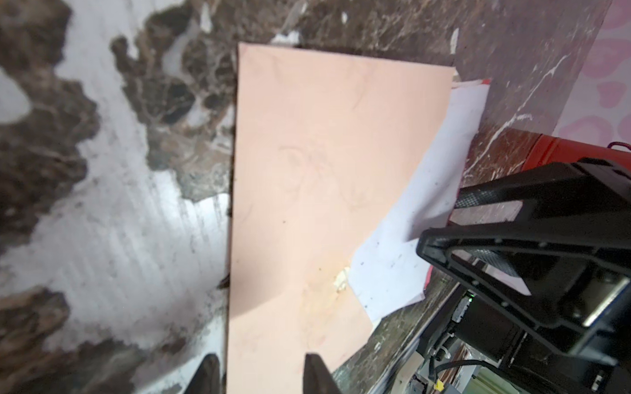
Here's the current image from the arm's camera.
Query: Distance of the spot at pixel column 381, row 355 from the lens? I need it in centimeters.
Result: The depth is 28.6 cm.
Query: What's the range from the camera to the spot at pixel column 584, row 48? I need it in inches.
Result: 17.8 in from the camera.
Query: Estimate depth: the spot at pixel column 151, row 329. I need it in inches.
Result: It's 3.0 in away.
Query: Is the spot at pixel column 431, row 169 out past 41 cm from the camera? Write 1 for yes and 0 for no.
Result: 0
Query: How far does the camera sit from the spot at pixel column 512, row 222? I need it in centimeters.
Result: Looks like 15.8 cm.
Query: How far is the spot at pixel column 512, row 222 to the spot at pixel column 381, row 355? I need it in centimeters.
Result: About 18.1 cm, straight-line.
